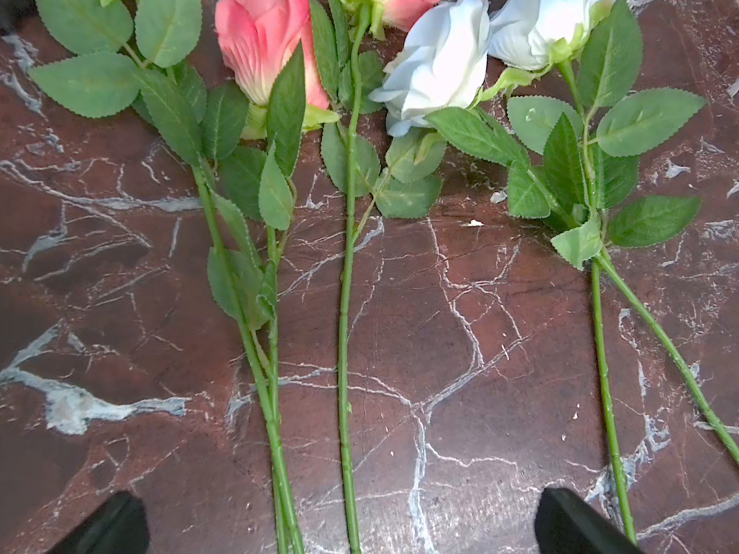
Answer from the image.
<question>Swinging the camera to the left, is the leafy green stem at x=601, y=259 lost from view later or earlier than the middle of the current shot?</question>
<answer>Earlier.</answer>
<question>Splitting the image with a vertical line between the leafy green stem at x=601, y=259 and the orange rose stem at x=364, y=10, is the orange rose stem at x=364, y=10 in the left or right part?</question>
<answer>Left.</answer>
